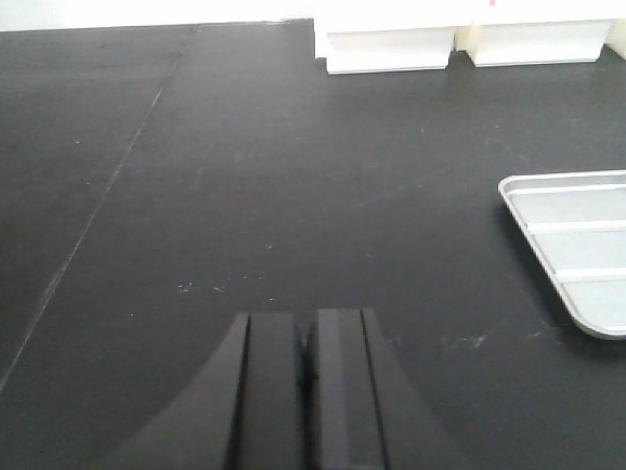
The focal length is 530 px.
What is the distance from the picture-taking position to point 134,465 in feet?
0.221

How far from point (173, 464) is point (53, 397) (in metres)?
0.232

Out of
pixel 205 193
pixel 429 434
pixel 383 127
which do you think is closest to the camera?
pixel 429 434

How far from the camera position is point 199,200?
39.3 centimetres

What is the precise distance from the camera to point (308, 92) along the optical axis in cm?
53.7

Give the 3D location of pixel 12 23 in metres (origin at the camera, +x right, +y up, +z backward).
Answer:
(-0.412, 0.291, -0.725)

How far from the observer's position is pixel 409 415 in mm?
81

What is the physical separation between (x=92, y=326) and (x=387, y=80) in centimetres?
38.4

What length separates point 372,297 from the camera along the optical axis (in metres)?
0.311

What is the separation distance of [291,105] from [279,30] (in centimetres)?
23.0

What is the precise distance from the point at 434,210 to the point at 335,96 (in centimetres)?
20.3

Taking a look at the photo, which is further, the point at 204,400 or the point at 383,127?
the point at 383,127

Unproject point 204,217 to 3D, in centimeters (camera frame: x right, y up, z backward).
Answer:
(-7.7, 1.3, -37.7)

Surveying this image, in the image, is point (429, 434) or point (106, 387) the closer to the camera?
point (429, 434)

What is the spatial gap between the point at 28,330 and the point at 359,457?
280 mm

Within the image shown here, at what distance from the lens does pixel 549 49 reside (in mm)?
555

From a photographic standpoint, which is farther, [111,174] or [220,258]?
[111,174]

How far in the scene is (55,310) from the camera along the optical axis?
311 millimetres

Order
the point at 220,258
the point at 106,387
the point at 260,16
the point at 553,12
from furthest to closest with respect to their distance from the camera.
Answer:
the point at 260,16 → the point at 553,12 → the point at 220,258 → the point at 106,387

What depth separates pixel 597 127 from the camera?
45.6 centimetres

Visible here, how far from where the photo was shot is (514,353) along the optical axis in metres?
0.277

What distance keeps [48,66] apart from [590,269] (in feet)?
1.965

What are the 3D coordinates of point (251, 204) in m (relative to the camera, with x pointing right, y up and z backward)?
(-0.044, 0.022, -0.387)
